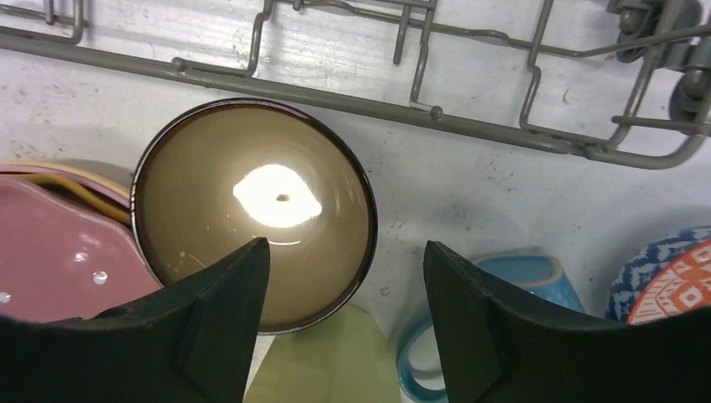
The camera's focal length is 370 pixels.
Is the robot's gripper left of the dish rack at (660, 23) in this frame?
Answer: Yes
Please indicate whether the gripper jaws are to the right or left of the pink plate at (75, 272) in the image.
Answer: Right
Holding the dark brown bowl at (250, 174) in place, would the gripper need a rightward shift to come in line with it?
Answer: No
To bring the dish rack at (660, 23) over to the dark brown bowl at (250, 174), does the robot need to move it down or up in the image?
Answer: Down
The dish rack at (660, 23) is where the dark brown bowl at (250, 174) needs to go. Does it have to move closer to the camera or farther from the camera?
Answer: Closer
